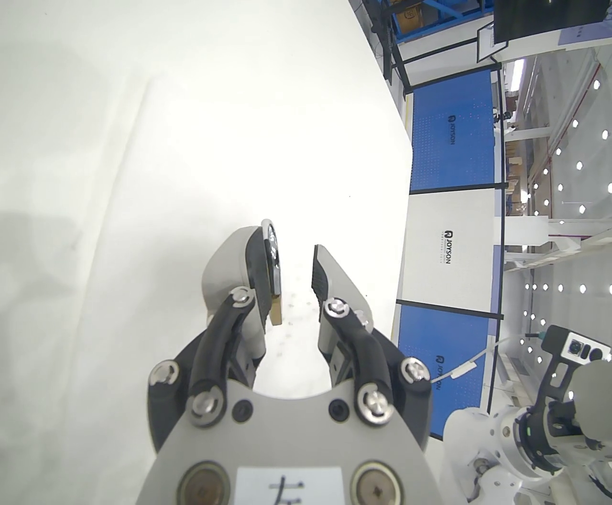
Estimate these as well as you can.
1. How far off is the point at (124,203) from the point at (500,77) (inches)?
Roughly 171.5 inches.
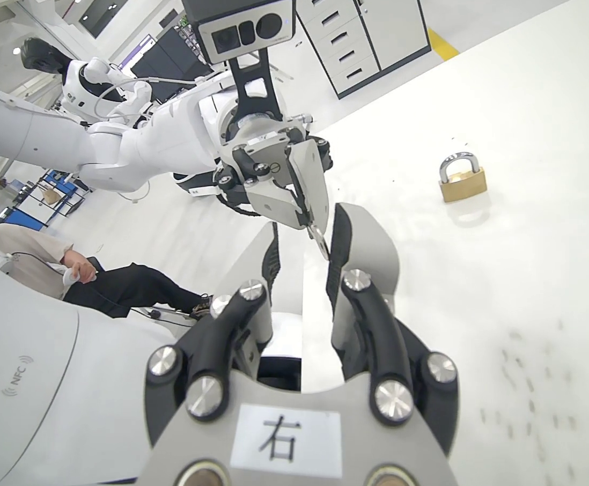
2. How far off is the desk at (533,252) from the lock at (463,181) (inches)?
Roughly 3.6 inches.
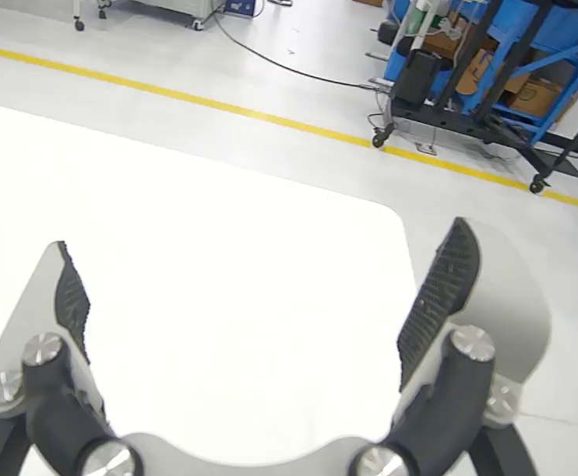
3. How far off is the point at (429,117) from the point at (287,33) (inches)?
Roughly 77.0 inches.
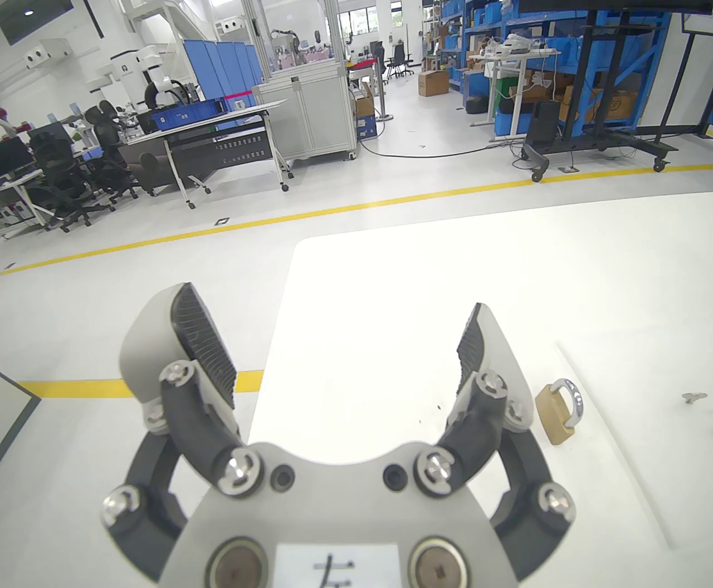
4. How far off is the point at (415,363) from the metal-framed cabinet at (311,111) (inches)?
Roughly 127.9 inches.
